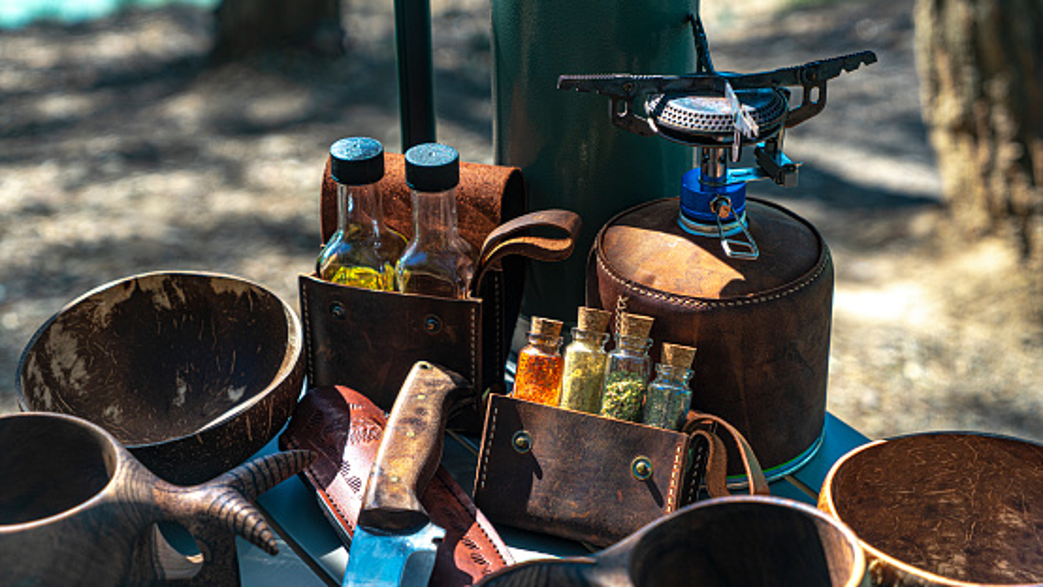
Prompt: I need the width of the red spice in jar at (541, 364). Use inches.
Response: 0.8 inches

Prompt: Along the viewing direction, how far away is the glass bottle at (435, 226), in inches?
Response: 31.8 inches

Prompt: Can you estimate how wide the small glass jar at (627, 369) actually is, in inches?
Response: 0.8 inches

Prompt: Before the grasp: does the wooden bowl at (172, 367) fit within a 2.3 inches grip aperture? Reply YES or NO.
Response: NO

